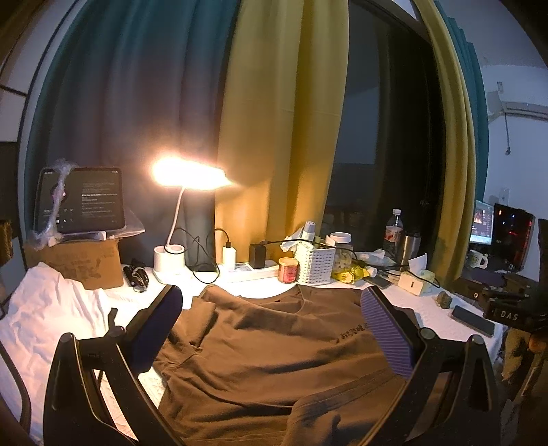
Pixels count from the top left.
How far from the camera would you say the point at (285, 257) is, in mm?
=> about 671 mm
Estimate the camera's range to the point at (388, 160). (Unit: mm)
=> about 1044 mm
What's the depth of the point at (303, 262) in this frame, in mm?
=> about 583 mm
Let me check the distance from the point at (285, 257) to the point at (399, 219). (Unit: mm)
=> about 462 mm
